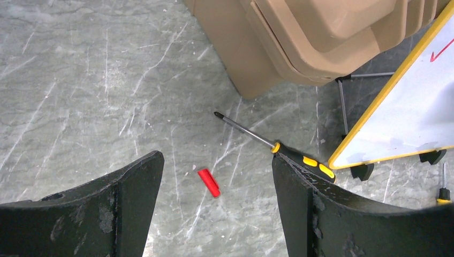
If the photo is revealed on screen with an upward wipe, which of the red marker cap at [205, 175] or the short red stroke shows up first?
the red marker cap
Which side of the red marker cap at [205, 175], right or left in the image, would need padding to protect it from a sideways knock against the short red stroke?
right
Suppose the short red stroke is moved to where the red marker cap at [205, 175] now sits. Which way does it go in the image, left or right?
left
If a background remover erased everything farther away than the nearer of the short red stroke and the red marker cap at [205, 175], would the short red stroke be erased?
no
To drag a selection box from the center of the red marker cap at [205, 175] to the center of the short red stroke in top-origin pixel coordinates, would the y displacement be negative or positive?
negative
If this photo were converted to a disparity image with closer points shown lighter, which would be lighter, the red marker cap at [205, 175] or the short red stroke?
the short red stroke
